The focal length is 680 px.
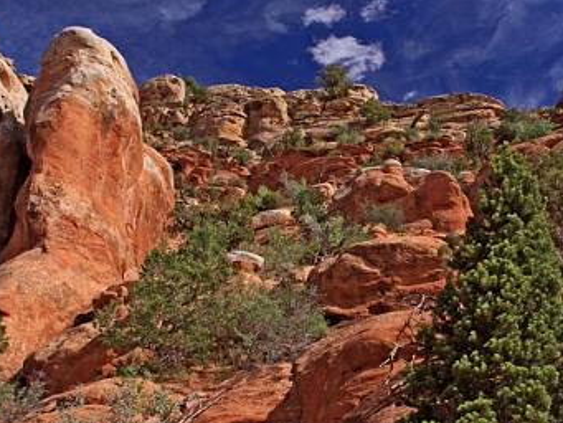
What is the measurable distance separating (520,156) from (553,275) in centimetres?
202

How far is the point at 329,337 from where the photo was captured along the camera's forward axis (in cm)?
1224

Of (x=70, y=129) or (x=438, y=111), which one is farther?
(x=438, y=111)

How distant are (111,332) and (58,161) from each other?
29.4ft

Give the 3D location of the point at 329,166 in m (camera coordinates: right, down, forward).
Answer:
(2.89, -2.70, 40.61)

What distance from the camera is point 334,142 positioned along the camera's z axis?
47939mm

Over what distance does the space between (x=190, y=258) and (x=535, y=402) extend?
38.9ft

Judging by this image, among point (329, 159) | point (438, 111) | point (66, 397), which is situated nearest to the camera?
point (66, 397)

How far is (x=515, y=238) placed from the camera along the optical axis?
7.89 meters

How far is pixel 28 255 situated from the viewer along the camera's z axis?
68.5 feet

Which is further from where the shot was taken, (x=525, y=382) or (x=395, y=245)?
(x=395, y=245)

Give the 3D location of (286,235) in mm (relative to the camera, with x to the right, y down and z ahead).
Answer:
(215, 904, 25638)

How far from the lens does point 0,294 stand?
741 inches

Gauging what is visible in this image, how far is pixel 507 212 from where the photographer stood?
27.0 feet

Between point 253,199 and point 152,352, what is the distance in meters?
19.5

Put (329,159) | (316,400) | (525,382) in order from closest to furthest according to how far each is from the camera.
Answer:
(525,382), (316,400), (329,159)

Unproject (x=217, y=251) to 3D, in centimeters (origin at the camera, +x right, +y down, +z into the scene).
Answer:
(-164, 106, 1789)

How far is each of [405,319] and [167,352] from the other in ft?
21.7

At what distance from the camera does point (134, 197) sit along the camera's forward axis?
26.5 metres

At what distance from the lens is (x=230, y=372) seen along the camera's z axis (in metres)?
14.5

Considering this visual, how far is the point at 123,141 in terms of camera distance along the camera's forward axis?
25.3 metres

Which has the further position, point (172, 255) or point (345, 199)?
point (345, 199)

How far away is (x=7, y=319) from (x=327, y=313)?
28.1 ft
